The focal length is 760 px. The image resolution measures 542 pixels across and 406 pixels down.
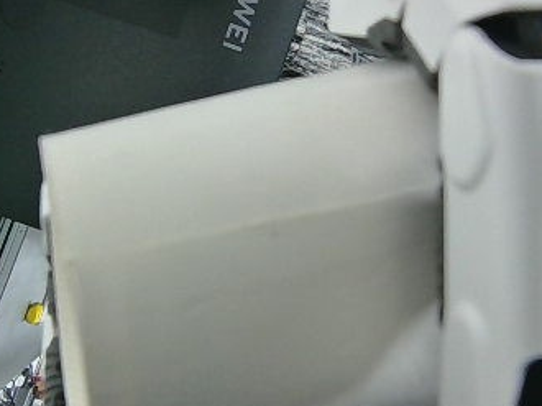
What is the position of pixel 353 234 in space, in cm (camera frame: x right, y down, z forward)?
(1.0, 0.4, 9.5)

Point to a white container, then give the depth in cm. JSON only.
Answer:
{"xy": [240, 296], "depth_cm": 9.4}

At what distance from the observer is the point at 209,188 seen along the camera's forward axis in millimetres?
96

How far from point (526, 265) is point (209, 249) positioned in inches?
1.42

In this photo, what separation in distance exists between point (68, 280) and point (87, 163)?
0.054 ft

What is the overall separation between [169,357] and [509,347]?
0.131 ft

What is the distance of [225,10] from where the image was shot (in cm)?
68.0

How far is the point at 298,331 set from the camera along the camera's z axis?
0.315 feet

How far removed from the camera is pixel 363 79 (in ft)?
0.34

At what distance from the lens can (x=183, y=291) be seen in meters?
0.09

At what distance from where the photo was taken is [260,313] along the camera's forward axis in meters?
0.10

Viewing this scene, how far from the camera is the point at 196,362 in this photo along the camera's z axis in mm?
95

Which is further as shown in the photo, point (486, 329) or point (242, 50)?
point (242, 50)

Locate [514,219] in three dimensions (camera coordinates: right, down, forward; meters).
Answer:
(0.025, 0.002, 0.080)

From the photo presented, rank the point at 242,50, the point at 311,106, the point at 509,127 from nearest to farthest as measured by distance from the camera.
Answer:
the point at 509,127 < the point at 311,106 < the point at 242,50

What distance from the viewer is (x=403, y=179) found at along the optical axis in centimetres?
9.5
